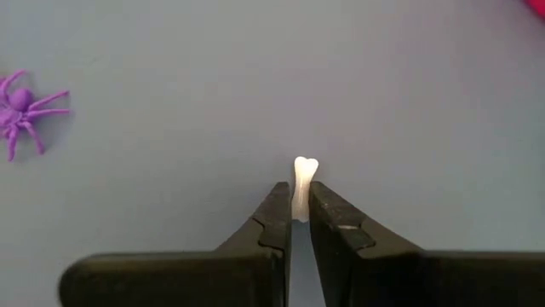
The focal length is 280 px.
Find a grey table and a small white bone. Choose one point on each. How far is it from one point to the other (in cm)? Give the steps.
Grey table: at (426, 102), depth ≈ 12.4 cm
Small white bone: at (302, 183), depth ≈ 11.0 cm
Offset in the image plane ≈ 6.7 cm
Depth offset = 12.4 - 11.0 = 1.4 cm
Straight-line distance = √(offset in the image plane² + depth offset²) = √(6.7² + 1.4²) = 6.8 cm
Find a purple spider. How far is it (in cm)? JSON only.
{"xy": [23, 111], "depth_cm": 10.5}
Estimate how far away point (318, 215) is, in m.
0.086
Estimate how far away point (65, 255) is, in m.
0.101
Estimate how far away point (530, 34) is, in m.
0.135
